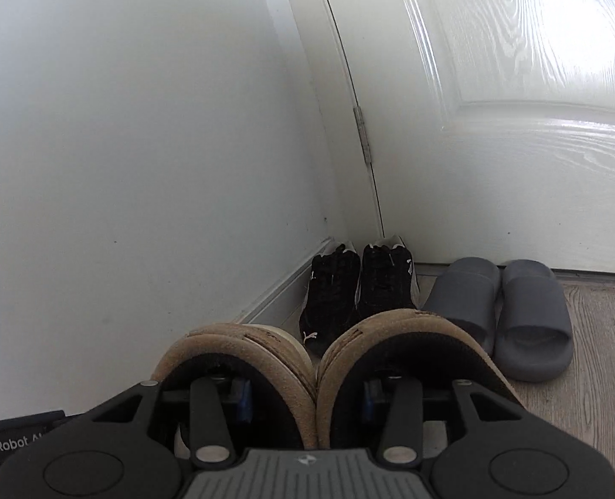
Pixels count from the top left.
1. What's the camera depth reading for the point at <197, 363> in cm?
9
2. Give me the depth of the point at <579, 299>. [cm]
33
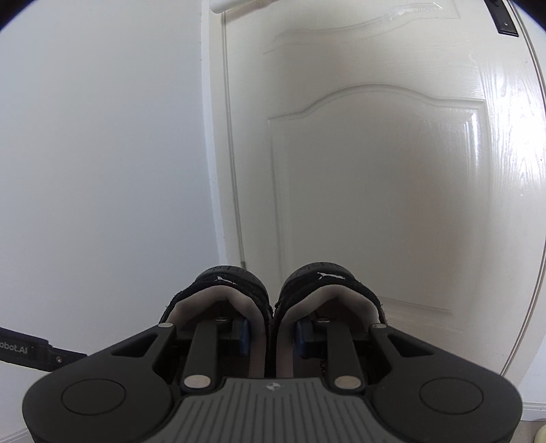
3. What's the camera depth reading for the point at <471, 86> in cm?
28
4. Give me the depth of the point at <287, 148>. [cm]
53
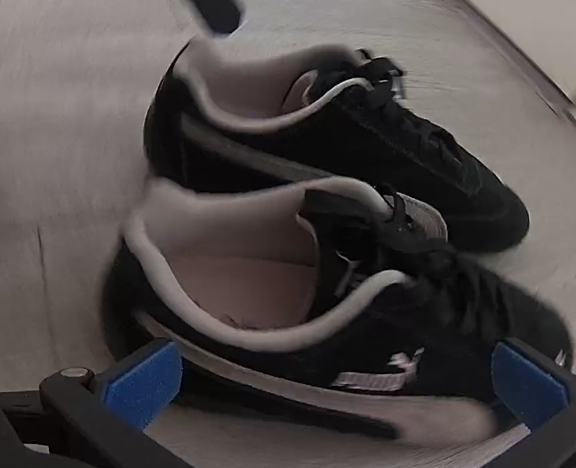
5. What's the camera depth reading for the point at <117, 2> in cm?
41
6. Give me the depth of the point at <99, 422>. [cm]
7
